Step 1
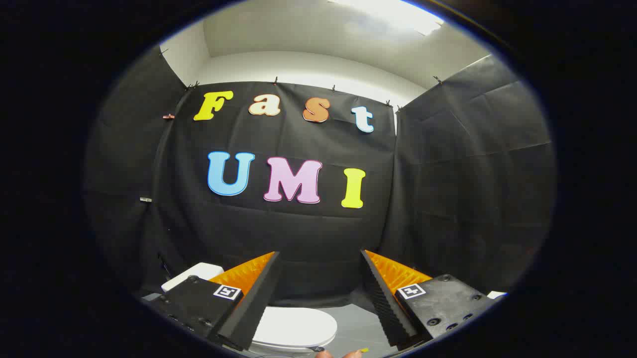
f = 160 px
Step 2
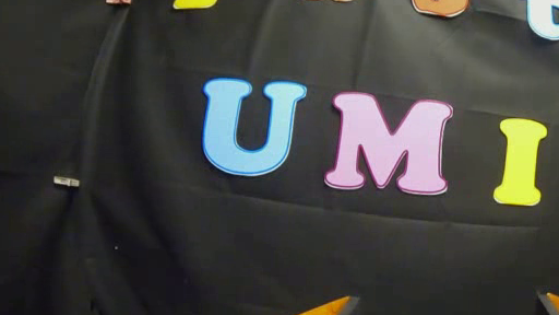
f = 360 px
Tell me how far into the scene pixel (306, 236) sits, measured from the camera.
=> 990 millimeters
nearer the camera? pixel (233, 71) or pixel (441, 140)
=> pixel (441, 140)
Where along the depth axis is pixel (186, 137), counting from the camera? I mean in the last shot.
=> 1105 millimeters
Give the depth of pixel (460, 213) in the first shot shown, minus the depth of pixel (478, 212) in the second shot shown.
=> -289 millimeters
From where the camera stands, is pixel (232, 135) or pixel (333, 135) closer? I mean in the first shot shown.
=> pixel (232, 135)
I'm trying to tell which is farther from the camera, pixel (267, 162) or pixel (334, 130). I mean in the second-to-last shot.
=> pixel (334, 130)
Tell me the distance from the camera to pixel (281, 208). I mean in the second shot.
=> 1014 millimeters
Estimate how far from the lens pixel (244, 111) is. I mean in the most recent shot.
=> 1073 millimeters
